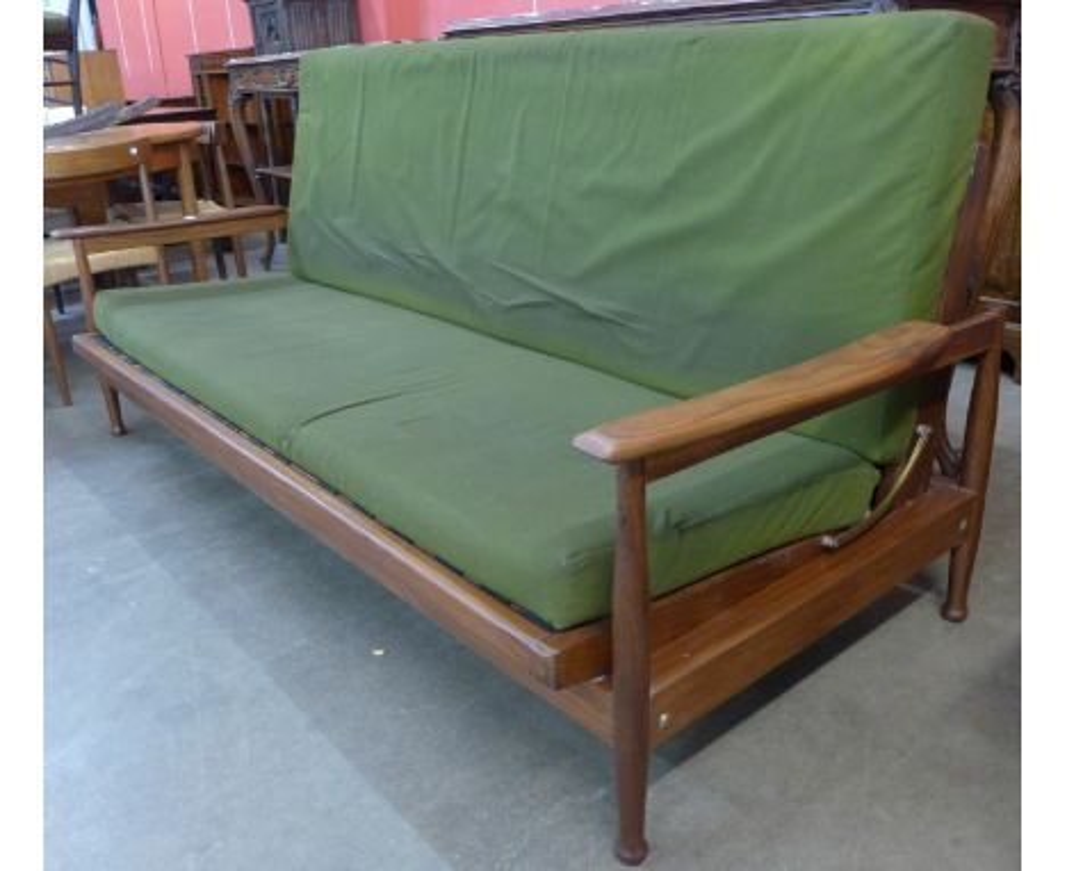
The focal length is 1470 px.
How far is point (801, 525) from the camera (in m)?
2.683
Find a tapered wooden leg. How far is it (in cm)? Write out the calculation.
Pixel: (974, 477)
Edges: (956, 621), (997, 338)
Apparent size = sqrt((997 - 956)^2 + (621 - 338)^2) = 286 px
Actual size ≈ 57.1 cm
Distance from the camera = focal length * actual size / apparent size = 1470 * 57.1 / 286 = 293.5 cm
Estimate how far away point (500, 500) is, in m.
2.578
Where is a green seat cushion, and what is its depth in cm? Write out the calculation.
Pixel: (473, 441)
Edges: (96, 311), (849, 523)
Apparent size = sqrt((849 - 96)^2 + (523 - 311)^2) = 782 px
Actual size ≈ 153.0 cm
Distance from the camera = focal length * actual size / apparent size = 1470 * 153.0 / 782 = 287.6 cm
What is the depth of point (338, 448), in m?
2.889
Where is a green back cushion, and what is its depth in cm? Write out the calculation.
Pixel: (653, 190)
Edges: (297, 183), (960, 197)
Apparent size = sqrt((960 - 297)^2 + (197 - 183)^2) = 663 px
Actual size ≈ 136.7 cm
Distance from the camera = focal length * actual size / apparent size = 1470 * 136.7 / 663 = 303.1 cm
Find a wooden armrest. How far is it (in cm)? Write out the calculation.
Pixel: (787, 395)
Edges: (582, 450), (997, 327)
Apparent size = sqrt((997 - 582)^2 + (450 - 327)^2) = 433 px
Actual size ≈ 70.0 cm
Distance from the camera = focal length * actual size / apparent size = 1470 * 70.0 / 433 = 237.6 cm
